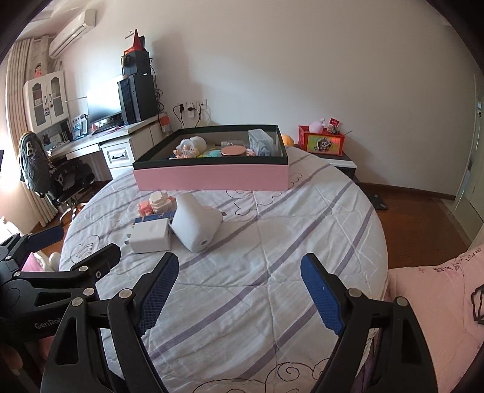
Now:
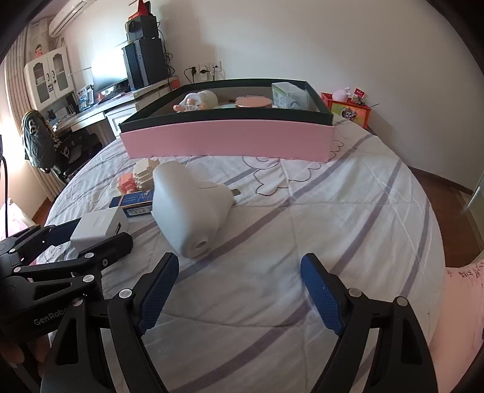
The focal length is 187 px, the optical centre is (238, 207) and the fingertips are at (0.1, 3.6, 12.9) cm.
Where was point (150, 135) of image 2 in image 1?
[157, 174]
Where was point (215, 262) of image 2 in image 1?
[211, 254]
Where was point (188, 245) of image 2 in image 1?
[196, 243]
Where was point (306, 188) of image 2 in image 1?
[269, 209]
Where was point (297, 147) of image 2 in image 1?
[264, 181]
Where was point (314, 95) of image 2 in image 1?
[280, 138]
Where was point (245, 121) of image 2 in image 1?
[227, 166]
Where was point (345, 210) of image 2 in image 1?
[295, 220]
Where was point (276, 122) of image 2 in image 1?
[249, 166]
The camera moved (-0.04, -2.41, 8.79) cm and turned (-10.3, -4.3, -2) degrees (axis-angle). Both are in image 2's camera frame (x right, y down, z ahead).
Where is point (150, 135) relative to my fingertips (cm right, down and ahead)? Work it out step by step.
Match in image 1: (157, 174)
Lens distortion: too large to triangulate
Depth ≈ 21.5 cm
Right of the camera ≈ -11.7 cm
Down from the camera ≈ -9.5 cm
Offset = (right, down, depth) − fingertips = (-11.7, -9.5, 21.5) − (0.1, 3.6, 12.9) = (-11.8, -13.1, 8.6) cm
Would closing now pinch that exact spot? no
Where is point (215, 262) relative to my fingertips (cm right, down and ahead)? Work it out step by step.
Match in image 1: (211, 254)
Lens distortion: small
With the camera's turn undone = (211, 254) rotated by (10.3, 4.3, 2) degrees = (225, 219)
Disparity in y = 219 − 262 = -43 px
Pixels from centre = 219 − 207 = 12 px
Depth = (focal length × move down − pixels from centre × move ahead) ÷ disparity = (187 × (-2.41) − 12 × 8.79) ÷ (-43) = (-450.67 − 105.48) ÷ (-43) = -556.15 ÷ (-43) = 12.9 cm
Right of the camera ≈ -1.6 cm
Down from the camera ≈ 4.0 cm
Offset = (right, down, depth) − fingertips = (-1.6, 4.0, 12.9) − (0.1, 3.6, 12.9) = (-1.7, 0.4, 0.0) cm
Would closing now pinch that exact spot? yes
